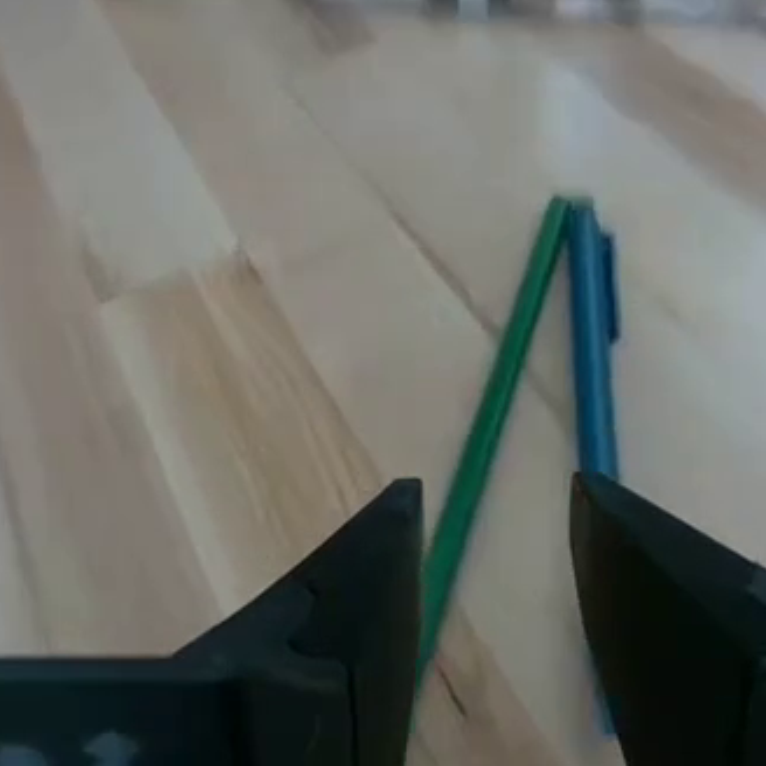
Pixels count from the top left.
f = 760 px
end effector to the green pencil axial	0.066 metres.
